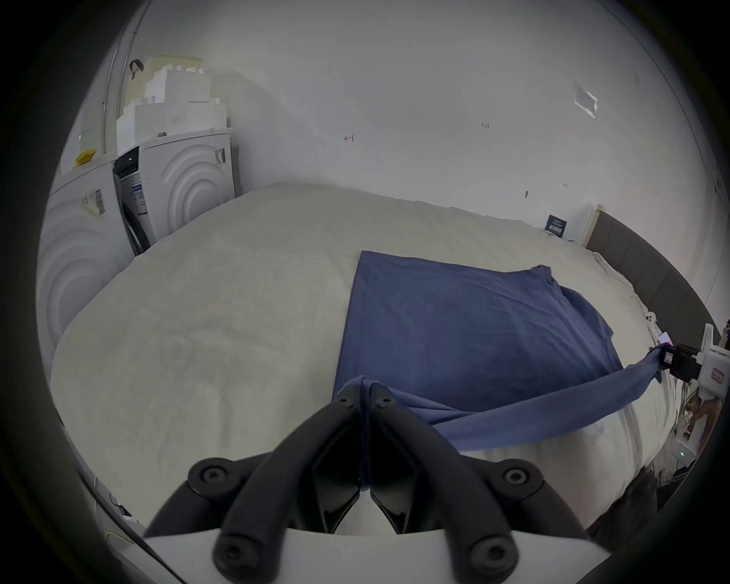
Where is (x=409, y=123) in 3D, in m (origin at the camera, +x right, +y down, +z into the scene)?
(0.200, -0.778, 0.782)

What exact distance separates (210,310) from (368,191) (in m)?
0.935

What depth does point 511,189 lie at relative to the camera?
895 millimetres

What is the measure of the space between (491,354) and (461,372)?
63 mm

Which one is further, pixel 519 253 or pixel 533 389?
pixel 519 253

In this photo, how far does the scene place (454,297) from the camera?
13.93 inches

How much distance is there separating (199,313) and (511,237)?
0.951 metres

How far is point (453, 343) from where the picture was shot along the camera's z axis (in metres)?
0.279

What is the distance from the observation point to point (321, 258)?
410 mm

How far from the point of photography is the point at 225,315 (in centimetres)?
27.5

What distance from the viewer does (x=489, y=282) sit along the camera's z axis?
40.1 centimetres

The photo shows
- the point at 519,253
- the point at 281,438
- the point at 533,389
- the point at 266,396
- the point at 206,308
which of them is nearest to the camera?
the point at 281,438

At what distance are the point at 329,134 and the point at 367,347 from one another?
40.22 inches

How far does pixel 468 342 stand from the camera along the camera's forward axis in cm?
28.1

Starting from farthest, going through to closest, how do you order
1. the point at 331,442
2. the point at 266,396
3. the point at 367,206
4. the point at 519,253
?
the point at 367,206, the point at 519,253, the point at 266,396, the point at 331,442

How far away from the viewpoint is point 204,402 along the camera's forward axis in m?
0.174

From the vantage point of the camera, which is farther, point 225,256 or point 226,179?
point 226,179

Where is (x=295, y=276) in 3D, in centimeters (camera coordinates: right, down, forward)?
(-12.2, -2.9, 36.0)

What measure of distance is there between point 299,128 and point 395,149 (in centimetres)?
48.3

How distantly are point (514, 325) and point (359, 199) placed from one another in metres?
0.708

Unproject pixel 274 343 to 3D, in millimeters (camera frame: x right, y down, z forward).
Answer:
(-115, 64, 253)

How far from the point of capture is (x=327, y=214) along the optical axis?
24.13 inches

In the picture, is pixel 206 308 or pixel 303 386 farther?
pixel 206 308
